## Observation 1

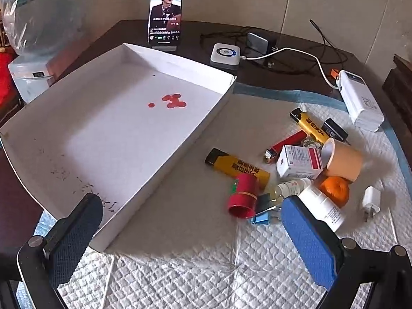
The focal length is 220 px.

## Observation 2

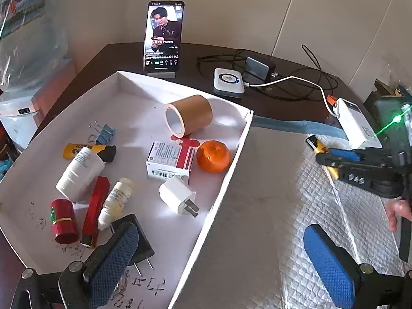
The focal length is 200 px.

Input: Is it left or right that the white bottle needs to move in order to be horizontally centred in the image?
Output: Right
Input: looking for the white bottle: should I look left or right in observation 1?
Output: Right
